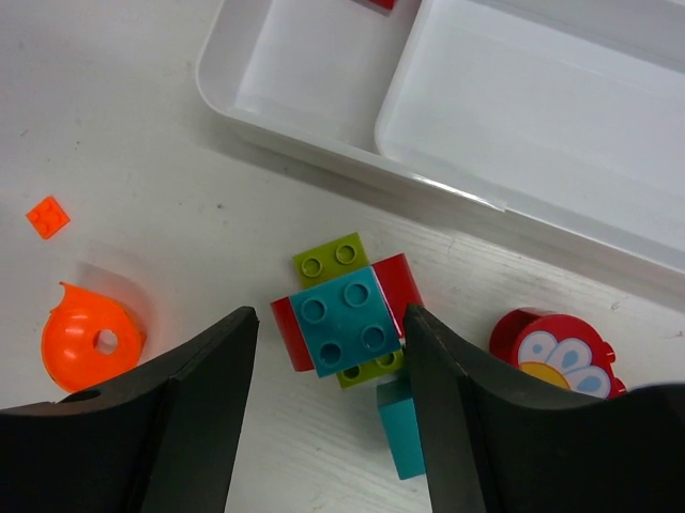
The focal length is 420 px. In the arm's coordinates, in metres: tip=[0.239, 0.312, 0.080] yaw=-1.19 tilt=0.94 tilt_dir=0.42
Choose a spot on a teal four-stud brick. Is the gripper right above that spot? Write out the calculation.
Teal four-stud brick: at (340, 321)
Going straight down, the gripper lands at: (329, 314)
Gap right in the image: about 0.004 m
Gap up in the image: about -0.003 m
Image right, in the arm's axes = (cos(yaw), sin(yaw)) = (cos(-1.19), sin(-1.19)) = (0.372, -0.928)
Image up, in the arm's axes = (-sin(yaw), cos(yaw)) = (0.928, 0.372)
Move = gap right * image right + gap up * image up = 0.004 * (0.372, -0.928) + (-0.003) * (0.928, 0.372) = (-0.001, -0.005) m
Goal = tip + move = (0.239, 0.312) + (-0.001, -0.005) = (0.238, 0.307) m
Distance to move = sqrt((-0.001)^2 + (-0.005)^2) = 0.005 m
Lined up (within 0.02 m)? 0.005 < 0.02, so yes
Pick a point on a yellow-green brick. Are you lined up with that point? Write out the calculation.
Yellow-green brick: at (333, 257)
Going straight down, the gripper lands at: (329, 314)
Gap right in the image: about -0.001 m
Gap up in the image: about 0.023 m
Image right, in the arm's axes = (cos(yaw), sin(yaw)) = (cos(-1.19), sin(-1.19)) = (0.372, -0.928)
Image up, in the arm's axes = (-sin(yaw), cos(yaw)) = (0.928, 0.372)
Move = gap right * image right + gap up * image up = -0.001 * (0.372, -0.928) + 0.023 * (0.928, 0.372) = (0.021, 0.009) m
Goal = tip + move = (0.239, 0.312) + (0.021, 0.009) = (0.260, 0.321) m
Distance to move = sqrt(0.021^2 + 0.009^2) = 0.023 m
Lined up (within 0.02 m)? 0.023 >= 0.02, so no
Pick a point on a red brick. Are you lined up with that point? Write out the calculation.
Red brick: at (398, 286)
Going straight down, the gripper lands at: (329, 314)
Gap right in the image: about 0.026 m
Gap up in the image: about 0.009 m
Image right, in the arm's axes = (cos(yaw), sin(yaw)) = (cos(-1.19), sin(-1.19)) = (0.372, -0.928)
Image up, in the arm's axes = (-sin(yaw), cos(yaw)) = (0.928, 0.372)
Move = gap right * image right + gap up * image up = 0.026 * (0.372, -0.928) + 0.009 * (0.928, 0.372) = (0.018, -0.021) m
Goal = tip + move = (0.239, 0.312) + (0.018, -0.021) = (0.257, 0.291) m
Distance to move = sqrt(0.018^2 + (-0.021)^2) = 0.028 m
Lined up (within 0.02 m)? 0.028 >= 0.02, so no
